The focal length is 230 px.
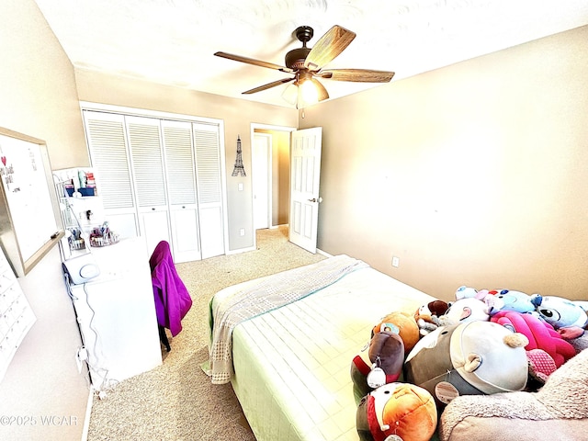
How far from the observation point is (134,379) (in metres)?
1.55

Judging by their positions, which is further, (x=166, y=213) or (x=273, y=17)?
(x=166, y=213)

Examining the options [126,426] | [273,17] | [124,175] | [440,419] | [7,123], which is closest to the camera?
[440,419]

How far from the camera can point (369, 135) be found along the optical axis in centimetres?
286

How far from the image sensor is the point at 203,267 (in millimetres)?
3238

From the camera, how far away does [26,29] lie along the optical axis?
119 centimetres

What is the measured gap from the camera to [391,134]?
2.62 m

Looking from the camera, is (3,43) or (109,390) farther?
(109,390)

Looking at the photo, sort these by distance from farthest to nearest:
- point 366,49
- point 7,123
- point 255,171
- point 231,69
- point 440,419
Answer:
1. point 255,171
2. point 231,69
3. point 366,49
4. point 7,123
5. point 440,419

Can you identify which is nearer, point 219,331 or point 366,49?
point 219,331

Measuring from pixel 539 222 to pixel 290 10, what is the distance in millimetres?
2350

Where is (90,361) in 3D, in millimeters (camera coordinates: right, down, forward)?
(-1284, 890, 1438)

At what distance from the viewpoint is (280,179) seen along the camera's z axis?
16.8 feet

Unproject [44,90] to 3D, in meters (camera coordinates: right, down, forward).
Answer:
(-1.51, -0.79, 1.38)

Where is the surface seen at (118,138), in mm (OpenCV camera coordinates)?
(-2086, -975, 2703)

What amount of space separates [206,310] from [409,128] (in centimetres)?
286

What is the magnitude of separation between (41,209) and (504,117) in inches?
119

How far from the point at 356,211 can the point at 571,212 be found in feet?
6.20

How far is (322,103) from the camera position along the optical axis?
3.44 metres

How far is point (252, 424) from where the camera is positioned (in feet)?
3.62

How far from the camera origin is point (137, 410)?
53.6 inches

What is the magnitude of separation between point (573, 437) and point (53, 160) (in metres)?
2.57

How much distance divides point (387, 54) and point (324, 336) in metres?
2.30
